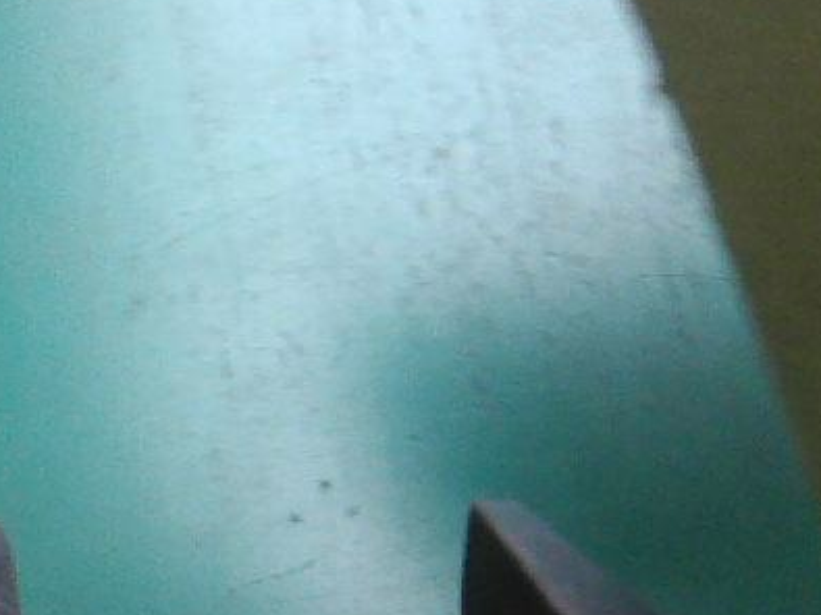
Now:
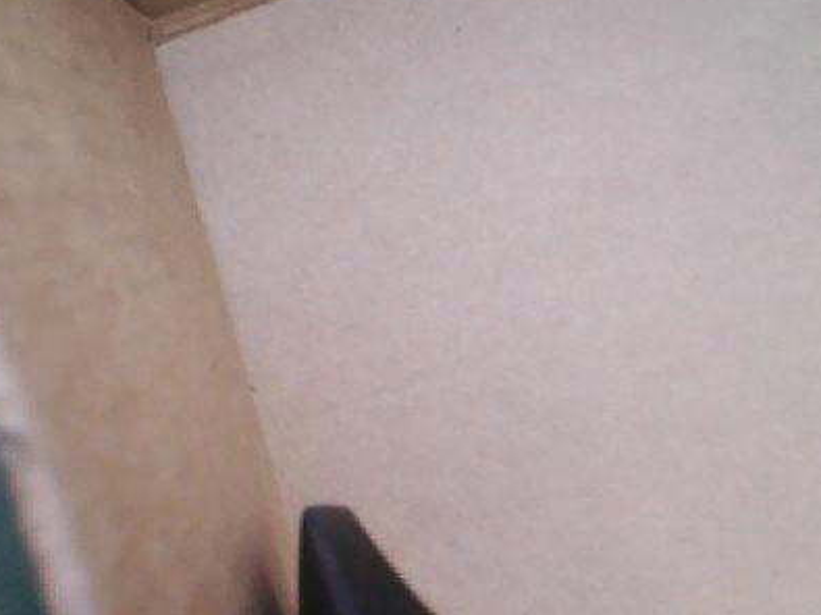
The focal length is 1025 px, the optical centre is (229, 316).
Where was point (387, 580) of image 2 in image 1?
on the gripper
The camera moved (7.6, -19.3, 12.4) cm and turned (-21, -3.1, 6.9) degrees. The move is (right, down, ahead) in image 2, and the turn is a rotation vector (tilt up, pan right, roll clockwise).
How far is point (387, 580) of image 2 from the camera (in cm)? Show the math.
Match in image 1: it moves with the camera, so can't triangulate
Depth by eye: about 9.7 cm
